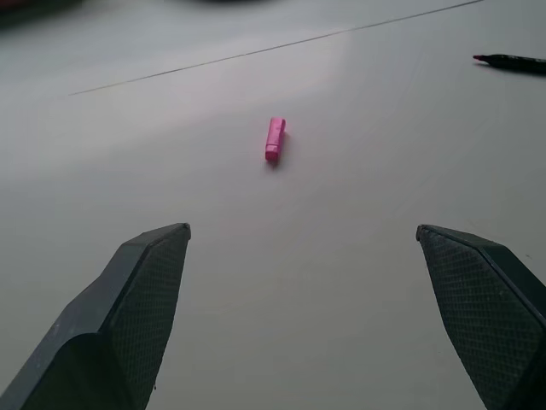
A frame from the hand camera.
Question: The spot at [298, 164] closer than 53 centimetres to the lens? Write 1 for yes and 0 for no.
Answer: 1

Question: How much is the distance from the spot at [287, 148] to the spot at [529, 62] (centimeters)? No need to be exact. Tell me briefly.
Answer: That's roughly 23 centimetres.

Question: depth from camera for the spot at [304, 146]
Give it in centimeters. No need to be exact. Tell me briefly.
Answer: 23 centimetres from the camera.

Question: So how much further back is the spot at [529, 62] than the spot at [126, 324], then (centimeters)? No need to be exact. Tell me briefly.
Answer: 22 centimetres behind.

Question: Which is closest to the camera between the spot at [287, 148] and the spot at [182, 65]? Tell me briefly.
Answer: The spot at [287, 148], I think.

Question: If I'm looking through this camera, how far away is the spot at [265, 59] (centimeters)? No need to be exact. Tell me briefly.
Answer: Close to 29 centimetres.

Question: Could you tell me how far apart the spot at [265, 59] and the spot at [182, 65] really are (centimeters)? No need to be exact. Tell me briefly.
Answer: About 7 centimetres.

